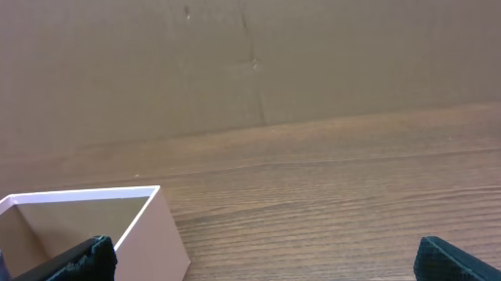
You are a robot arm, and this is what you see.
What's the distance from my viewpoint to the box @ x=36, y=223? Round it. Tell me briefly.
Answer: Looks like 35 centimeters.
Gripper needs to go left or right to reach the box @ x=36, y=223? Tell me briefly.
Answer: I'd say left.
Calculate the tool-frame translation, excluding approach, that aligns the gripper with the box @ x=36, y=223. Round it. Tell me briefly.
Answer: Move 25 centimeters left and 16 centimeters down.
